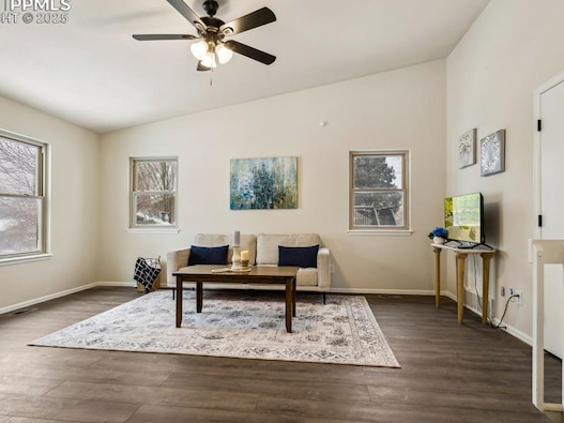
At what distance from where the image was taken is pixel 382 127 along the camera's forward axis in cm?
441

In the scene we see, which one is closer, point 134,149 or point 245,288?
point 245,288

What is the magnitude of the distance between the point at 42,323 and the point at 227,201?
2684 mm

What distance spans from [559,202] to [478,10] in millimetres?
2417

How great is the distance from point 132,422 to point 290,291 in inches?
62.4

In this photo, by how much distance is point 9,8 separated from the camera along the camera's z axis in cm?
228

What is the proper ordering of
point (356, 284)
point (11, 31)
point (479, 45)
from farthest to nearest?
point (356, 284) → point (479, 45) → point (11, 31)

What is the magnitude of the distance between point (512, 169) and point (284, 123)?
2.96 m

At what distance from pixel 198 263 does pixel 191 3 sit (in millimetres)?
3058

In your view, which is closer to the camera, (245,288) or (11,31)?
(11,31)

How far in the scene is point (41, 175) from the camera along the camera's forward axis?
406 centimetres

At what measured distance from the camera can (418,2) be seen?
2943 mm

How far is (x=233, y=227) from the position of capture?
4.67 m

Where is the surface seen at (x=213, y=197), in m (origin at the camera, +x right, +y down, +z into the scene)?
(-1.11, -0.22, 4.72)

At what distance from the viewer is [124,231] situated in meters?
4.86

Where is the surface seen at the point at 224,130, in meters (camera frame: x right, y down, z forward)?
(-0.94, -1.31, 4.71)

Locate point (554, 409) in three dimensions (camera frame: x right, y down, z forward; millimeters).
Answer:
(1507, 1094, 1615)

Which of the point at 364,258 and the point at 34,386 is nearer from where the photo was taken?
the point at 34,386

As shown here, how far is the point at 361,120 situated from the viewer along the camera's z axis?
445 cm

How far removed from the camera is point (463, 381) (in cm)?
197

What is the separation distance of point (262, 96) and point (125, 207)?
291 cm

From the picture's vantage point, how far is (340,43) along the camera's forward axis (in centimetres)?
342

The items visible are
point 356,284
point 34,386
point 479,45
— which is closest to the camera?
point 34,386
